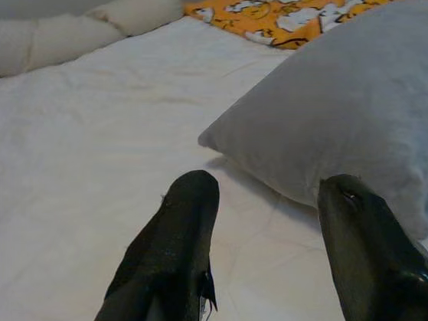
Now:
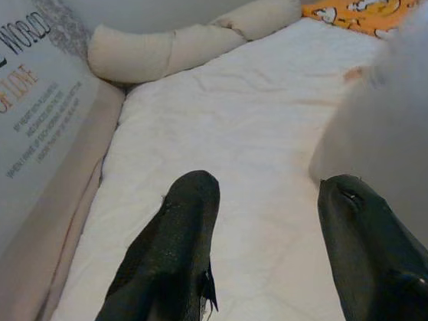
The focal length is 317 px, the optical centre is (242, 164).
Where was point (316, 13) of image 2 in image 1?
[197, 12]
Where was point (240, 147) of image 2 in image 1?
[97, 148]
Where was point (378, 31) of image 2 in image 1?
[247, 33]
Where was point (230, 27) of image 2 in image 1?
[107, 19]
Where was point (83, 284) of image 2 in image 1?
out of view
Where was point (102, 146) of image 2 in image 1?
out of view
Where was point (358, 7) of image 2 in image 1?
[235, 9]
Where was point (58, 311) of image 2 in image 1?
out of view
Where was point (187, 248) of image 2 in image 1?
on the gripper
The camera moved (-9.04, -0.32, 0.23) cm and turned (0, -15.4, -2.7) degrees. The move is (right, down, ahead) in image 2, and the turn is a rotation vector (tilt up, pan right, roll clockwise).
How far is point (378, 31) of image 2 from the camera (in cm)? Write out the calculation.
Same point in image 1: (247, 33)
Lens distortion: small
With the camera's turn undone = (247, 33) rotated by (0, 15.4, 2.7) degrees = (341, 30)
Shift in x = 341 − 378 = -37 px
Pixels from centre = 341 − 242 = 99 px
Depth = (focal length × move right − pixels from centre × move ahead) / shift = (317 × (-9.04) − 99 × 0.23) / (-37) = (-2865.68 − 22.77) / (-37) = -2888.45 / (-37) = 78.1 cm
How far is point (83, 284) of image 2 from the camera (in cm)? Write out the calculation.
Same point in image 1: out of view, so can't triangulate
Estimated depth ≈ 41.7 cm
